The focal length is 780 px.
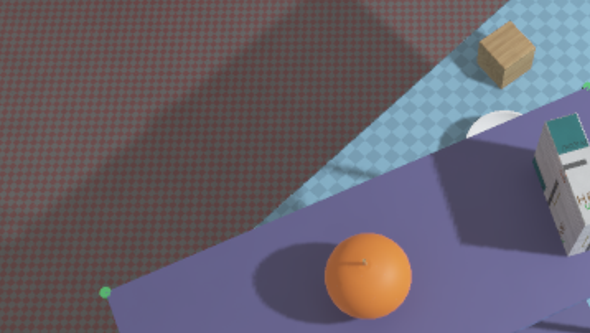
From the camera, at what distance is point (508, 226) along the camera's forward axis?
635mm

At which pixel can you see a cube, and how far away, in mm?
(505, 55), 1016 mm

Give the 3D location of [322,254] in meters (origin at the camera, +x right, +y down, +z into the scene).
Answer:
(0.023, 0.074, 0.651)

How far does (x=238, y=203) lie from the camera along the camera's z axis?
1922 millimetres

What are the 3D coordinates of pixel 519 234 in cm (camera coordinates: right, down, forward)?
(18.7, 5.6, 63.1)

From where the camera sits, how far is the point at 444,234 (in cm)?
64.1

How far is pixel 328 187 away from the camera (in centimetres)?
103.6

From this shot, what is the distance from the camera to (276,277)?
650 millimetres

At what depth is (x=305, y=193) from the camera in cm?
103.7

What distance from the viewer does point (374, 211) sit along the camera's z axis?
2.165ft

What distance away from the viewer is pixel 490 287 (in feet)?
2.021
